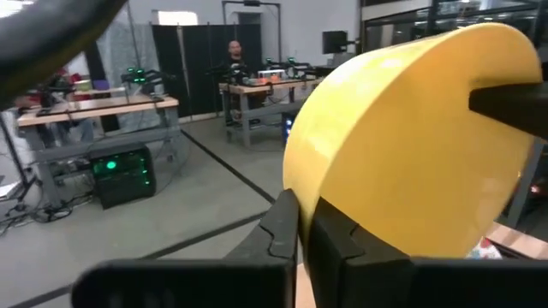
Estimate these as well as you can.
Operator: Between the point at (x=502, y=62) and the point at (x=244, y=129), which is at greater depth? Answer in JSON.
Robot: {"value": "point at (x=244, y=129)"}
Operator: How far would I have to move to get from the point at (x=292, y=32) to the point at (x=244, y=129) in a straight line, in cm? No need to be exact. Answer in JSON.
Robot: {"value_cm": 212}
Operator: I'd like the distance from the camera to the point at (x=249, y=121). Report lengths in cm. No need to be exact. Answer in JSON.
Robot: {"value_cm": 379}
